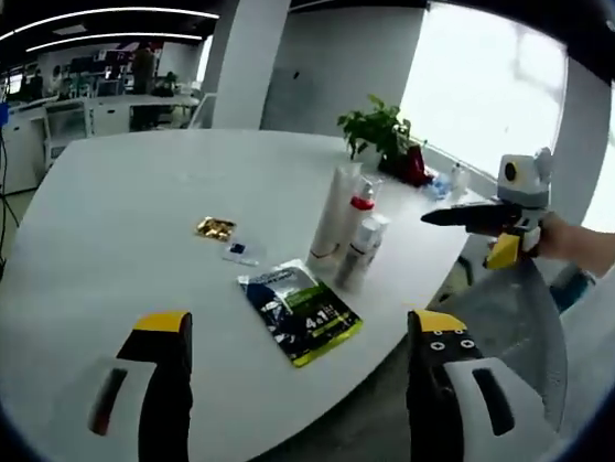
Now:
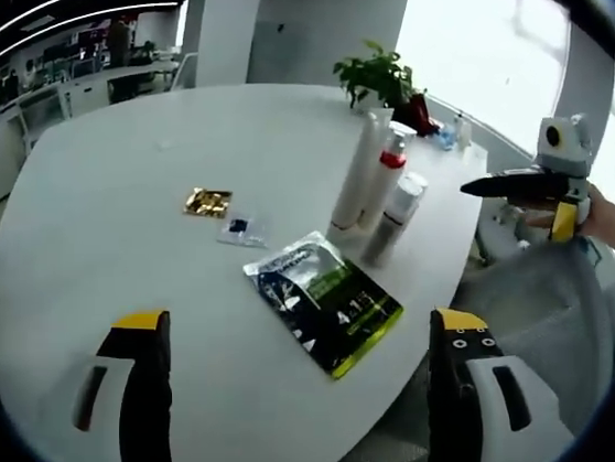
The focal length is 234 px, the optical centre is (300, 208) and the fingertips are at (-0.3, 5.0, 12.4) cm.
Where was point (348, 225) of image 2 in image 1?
[324, 254]
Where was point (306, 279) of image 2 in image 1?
[285, 291]
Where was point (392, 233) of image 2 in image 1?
[357, 261]
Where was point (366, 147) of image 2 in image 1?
[337, 193]
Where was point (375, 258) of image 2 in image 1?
[343, 281]
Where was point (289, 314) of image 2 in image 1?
[268, 315]
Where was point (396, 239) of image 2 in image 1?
[362, 267]
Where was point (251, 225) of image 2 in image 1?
[248, 249]
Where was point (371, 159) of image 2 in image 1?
[343, 202]
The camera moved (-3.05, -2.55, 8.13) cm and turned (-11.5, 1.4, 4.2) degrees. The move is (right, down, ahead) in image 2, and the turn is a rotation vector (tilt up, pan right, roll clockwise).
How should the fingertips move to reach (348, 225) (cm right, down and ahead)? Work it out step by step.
In image 1: (324, 254)
Lens distortion: small
Without the rotation = (324, 254) rotated by (11.5, -1.4, -4.2) degrees = (319, 205)
Disparity in x = 319 − 348 = -29 px
Pixels from centre = 319 − 300 = 19 px
Depth = (focal length × move right − pixels from centre × move ahead) ÷ disparity = (234 × (-3.05) − 19 × 8.13) ÷ (-29) = (-713.7 − 154.47) ÷ (-29) = -868.17 ÷ (-29) = 29.9 cm
Right of the camera ≈ 6.3 cm
Down from the camera ≈ 2.2 cm
From the fingertips = (right, down, depth) − fingertips = (6.3, 2.2, 29.9) − (-0.3, 5.0, 12.4) = (6.6, -2.8, 17.5) cm
Between the fingers? no
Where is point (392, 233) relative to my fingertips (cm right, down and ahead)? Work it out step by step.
In image 1: (357, 261)
Lens distortion: too large to triangulate
Estimated depth ≈ 25.6 cm
Right of the camera ≈ 10.8 cm
Down from the camera ≈ 2.9 cm
From the fingertips = (right, down, depth) − fingertips = (10.8, 2.9, 25.6) − (-0.3, 5.0, 12.4) = (11.1, -2.1, 13.2) cm
Between the fingers? no
